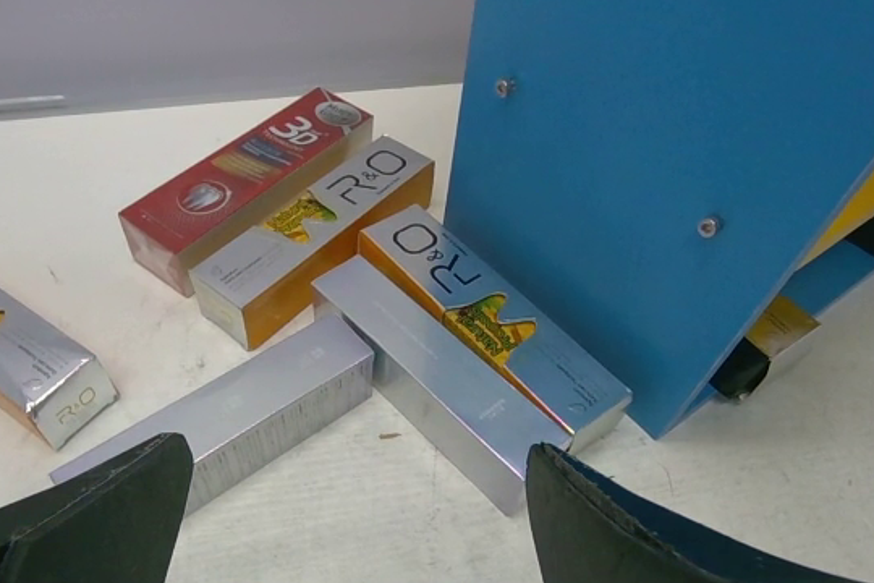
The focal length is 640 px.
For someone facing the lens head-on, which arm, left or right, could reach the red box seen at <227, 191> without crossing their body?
right
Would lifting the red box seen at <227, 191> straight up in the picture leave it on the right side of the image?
no
